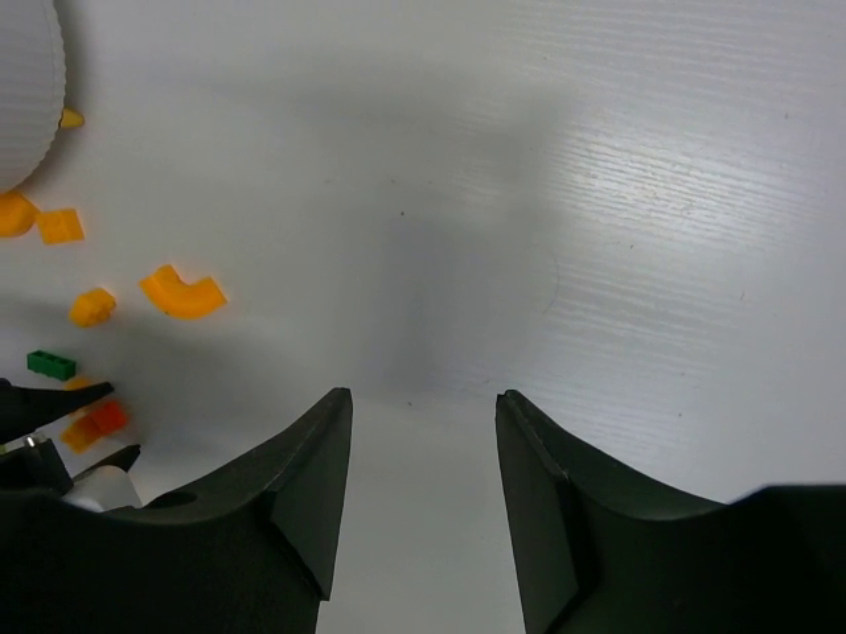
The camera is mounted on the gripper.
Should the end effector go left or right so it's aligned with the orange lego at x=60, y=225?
I'd say left.

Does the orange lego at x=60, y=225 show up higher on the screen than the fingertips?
Yes.

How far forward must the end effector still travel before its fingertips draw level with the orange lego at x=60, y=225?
12.7 cm from the fingertips.

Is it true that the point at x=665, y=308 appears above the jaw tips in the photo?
Yes.

